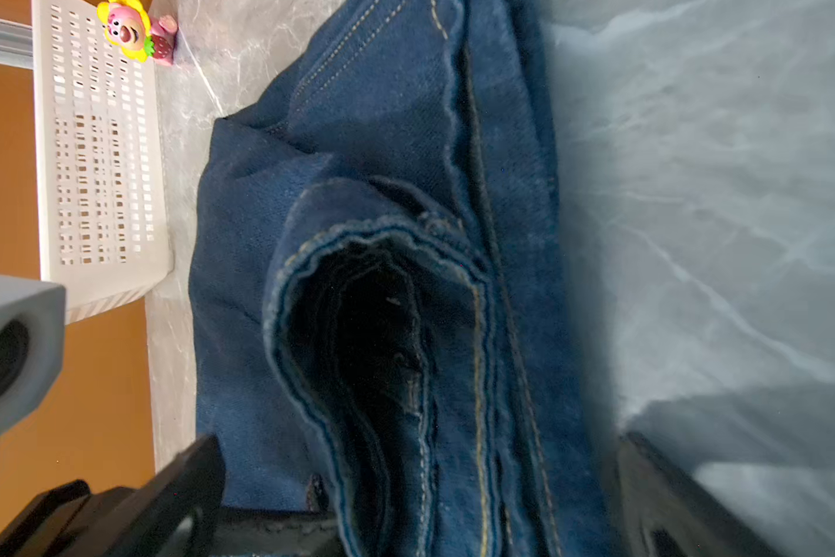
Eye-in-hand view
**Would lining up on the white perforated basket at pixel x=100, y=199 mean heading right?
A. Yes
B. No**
B. No

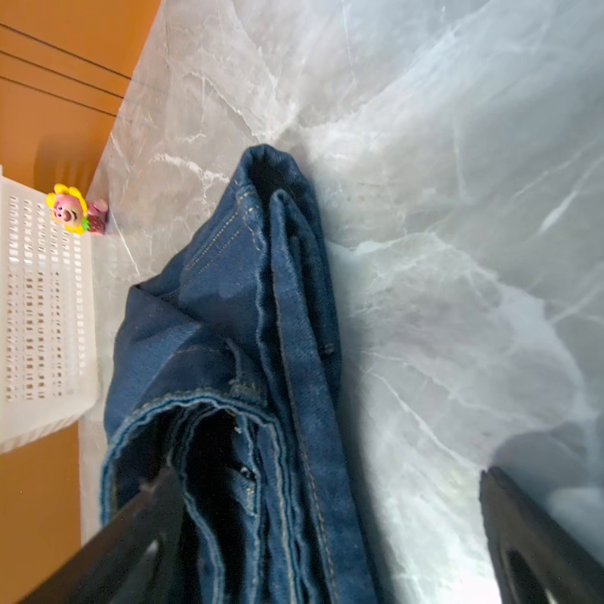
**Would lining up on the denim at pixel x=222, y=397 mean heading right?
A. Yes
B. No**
B. No

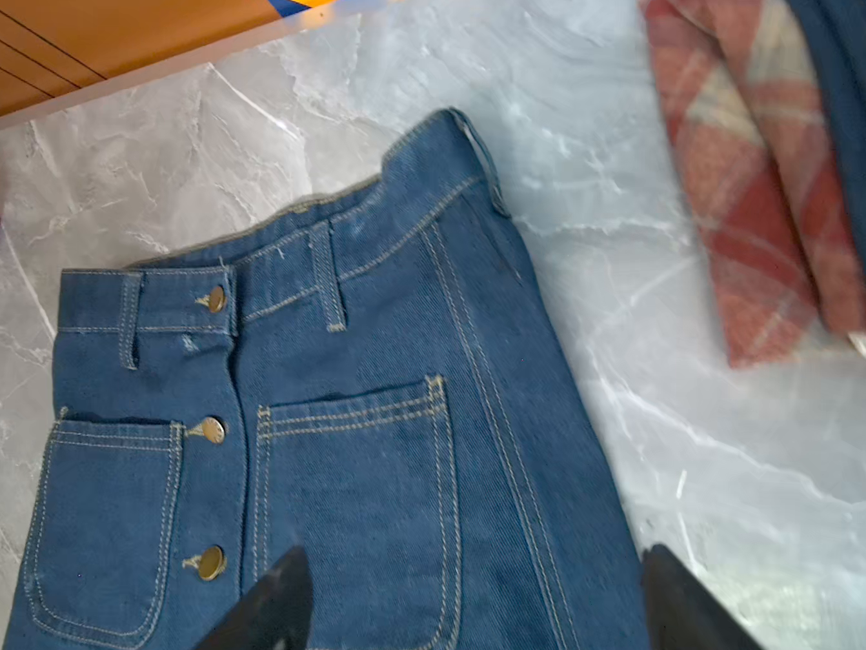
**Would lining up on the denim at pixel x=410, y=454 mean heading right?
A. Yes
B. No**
B. No

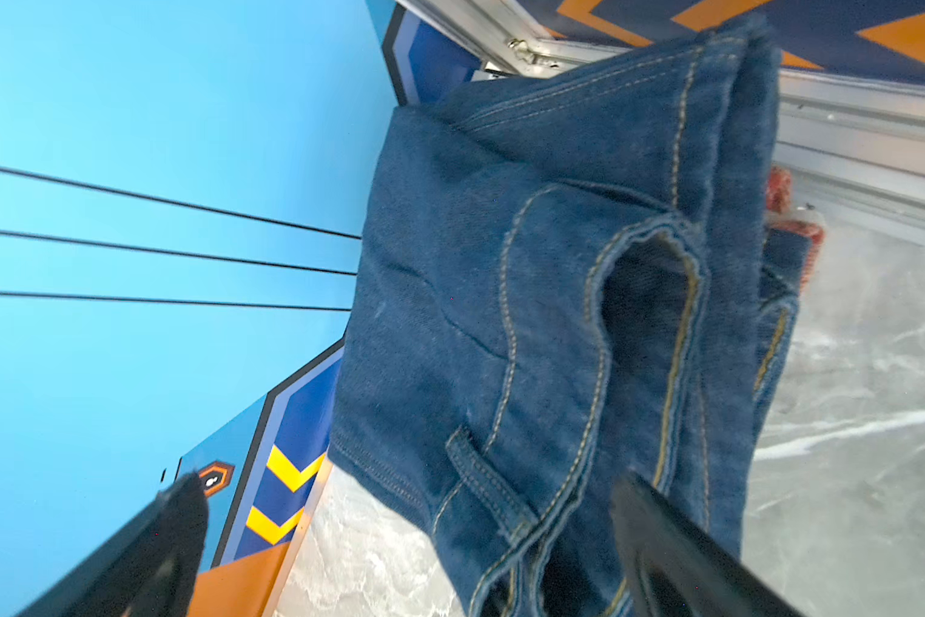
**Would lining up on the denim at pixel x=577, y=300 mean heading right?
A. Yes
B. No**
A. Yes

